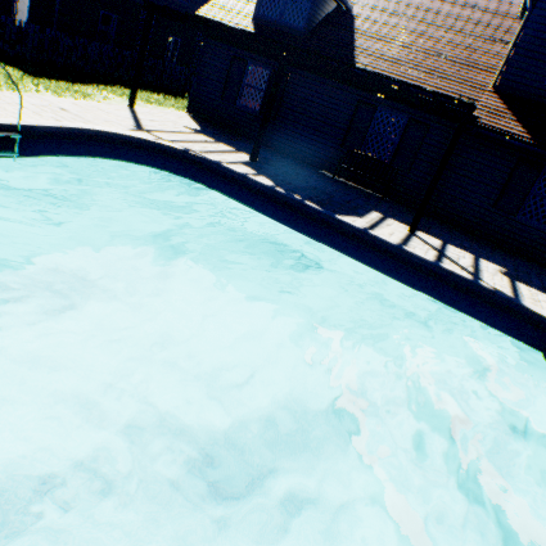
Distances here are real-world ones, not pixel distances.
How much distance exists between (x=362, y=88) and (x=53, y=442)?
1212cm

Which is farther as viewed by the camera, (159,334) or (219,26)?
(219,26)

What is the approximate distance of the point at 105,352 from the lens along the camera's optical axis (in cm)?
694

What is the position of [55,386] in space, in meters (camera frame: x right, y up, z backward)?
(-3.09, -1.57, -6.08)

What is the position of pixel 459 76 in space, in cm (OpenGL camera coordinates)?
(565, 599, -1185)

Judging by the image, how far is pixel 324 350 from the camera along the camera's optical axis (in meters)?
8.66

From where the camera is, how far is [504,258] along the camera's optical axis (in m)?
10.9

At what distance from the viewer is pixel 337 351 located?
8745 millimetres

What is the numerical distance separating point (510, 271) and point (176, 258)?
26.9 ft

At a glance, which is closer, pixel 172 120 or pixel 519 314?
pixel 519 314

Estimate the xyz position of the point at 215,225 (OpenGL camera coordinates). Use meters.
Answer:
(-1.48, 1.27, -10.48)

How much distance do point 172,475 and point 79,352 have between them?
8.39 ft

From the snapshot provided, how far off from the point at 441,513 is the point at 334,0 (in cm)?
1438

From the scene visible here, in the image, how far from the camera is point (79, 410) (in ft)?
19.2

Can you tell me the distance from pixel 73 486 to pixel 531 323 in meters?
7.88

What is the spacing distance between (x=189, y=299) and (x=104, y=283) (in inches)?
69.4

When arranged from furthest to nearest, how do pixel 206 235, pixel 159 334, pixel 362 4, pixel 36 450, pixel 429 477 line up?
pixel 362 4 → pixel 206 235 → pixel 159 334 → pixel 429 477 → pixel 36 450

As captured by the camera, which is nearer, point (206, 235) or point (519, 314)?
point (519, 314)

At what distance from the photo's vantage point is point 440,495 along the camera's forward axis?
247 inches

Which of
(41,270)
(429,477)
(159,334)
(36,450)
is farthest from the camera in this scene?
(41,270)

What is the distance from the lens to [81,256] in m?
9.15

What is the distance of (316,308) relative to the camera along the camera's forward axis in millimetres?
9843

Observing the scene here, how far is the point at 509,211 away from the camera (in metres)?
11.8
